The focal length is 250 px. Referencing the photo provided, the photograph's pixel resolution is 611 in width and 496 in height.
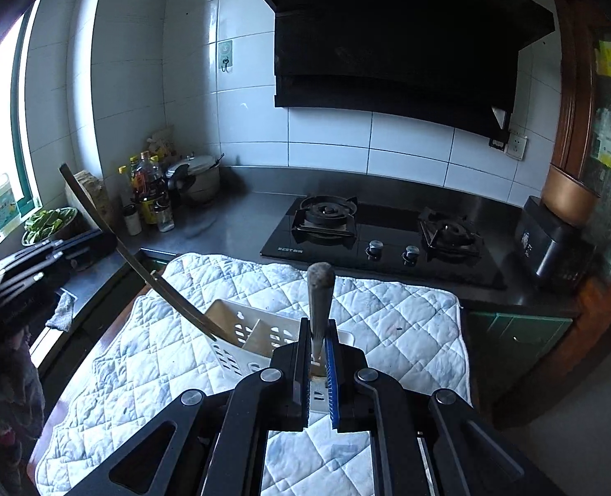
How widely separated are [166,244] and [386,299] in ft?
2.313

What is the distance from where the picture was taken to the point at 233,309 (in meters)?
0.341

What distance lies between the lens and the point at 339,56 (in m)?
0.682

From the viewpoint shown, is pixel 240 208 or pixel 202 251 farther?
pixel 240 208

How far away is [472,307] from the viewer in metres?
0.563

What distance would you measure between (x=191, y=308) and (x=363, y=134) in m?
0.886

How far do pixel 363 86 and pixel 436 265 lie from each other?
0.653 m

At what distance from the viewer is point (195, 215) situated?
0.931 m

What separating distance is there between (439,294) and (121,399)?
71.1cm

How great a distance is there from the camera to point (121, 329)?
451 millimetres

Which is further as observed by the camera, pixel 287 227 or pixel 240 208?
pixel 240 208

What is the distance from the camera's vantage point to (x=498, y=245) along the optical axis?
2.517 feet

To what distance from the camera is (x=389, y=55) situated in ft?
2.094

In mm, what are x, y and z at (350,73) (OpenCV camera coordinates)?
(147, -602, 711)

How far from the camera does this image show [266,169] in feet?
3.472

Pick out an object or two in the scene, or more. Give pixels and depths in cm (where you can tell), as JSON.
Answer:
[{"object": "white slotted plastic utensil caddy", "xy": [241, 336]}, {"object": "grey-brown round wooden handle", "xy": [320, 295]}, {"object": "white quilted cloth", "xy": [397, 312], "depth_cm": 50.0}]

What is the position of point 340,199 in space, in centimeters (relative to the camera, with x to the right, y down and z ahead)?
(12.5, -17.5, 90.2)

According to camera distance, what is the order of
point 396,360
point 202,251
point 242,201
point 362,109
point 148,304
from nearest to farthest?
point 396,360 < point 148,304 < point 202,251 < point 362,109 < point 242,201
